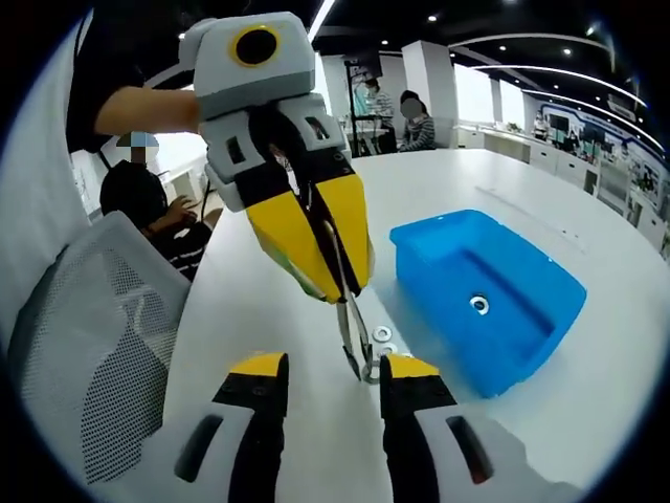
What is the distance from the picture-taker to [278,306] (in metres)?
0.21

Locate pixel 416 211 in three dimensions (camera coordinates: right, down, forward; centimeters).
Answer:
(13.2, -7.4, 34.3)

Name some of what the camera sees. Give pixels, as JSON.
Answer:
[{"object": "container", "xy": [544, 315]}, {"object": "tweezers", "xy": [353, 315]}]

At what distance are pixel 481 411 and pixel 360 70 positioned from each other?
2157 millimetres

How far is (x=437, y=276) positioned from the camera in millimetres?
145

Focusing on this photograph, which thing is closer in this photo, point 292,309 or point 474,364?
point 474,364

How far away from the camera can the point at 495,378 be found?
0.307ft

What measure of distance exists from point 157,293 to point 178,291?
0.03 metres

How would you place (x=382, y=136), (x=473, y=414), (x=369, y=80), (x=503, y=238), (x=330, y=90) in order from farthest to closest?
(x=330, y=90)
(x=382, y=136)
(x=369, y=80)
(x=503, y=238)
(x=473, y=414)

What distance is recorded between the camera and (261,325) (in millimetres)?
193

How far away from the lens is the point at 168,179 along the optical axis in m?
2.90

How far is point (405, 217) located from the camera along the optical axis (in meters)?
0.33

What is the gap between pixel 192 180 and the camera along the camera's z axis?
126.59 inches

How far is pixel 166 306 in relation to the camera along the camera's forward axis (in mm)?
224

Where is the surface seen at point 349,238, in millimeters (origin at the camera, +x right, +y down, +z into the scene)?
(5, -7, 83)

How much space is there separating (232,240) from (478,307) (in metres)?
0.36

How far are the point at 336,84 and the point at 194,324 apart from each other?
472.4 cm

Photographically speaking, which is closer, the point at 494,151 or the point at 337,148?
the point at 337,148
